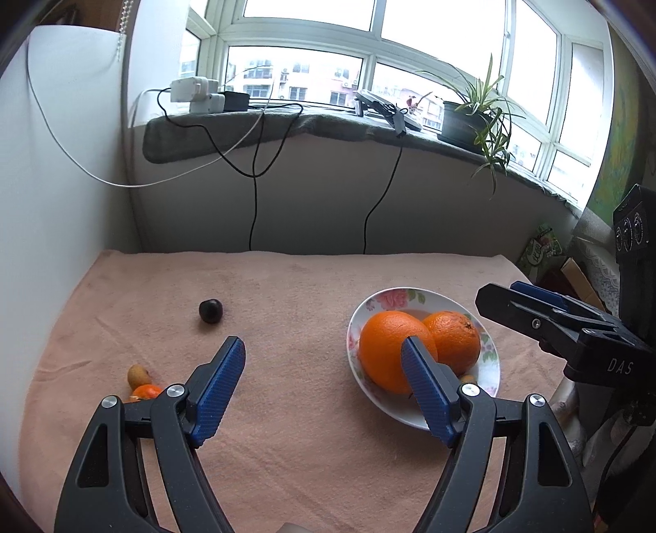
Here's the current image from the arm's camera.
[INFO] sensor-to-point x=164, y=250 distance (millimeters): 473
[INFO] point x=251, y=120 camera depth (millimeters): 362
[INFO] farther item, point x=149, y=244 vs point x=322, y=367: point x=149, y=244
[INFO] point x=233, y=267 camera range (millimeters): 327
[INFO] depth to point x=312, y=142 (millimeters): 400
